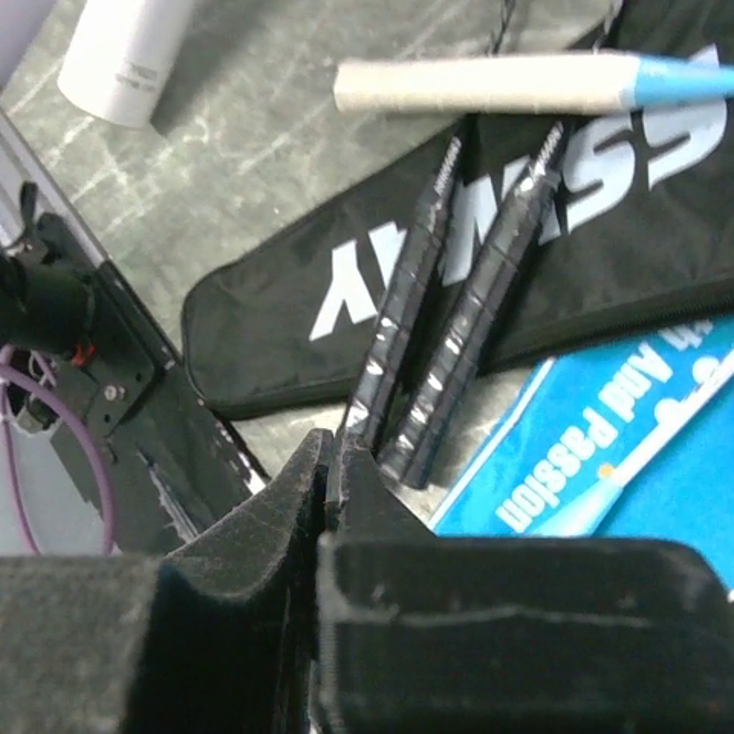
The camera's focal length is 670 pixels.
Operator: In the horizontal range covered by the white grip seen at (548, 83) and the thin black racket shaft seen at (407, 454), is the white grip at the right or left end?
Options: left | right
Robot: right
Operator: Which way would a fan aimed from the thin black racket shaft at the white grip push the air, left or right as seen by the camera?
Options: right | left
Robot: right
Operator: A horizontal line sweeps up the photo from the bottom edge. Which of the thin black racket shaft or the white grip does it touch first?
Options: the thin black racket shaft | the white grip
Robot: the thin black racket shaft
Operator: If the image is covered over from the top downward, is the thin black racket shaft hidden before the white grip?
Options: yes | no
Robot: no
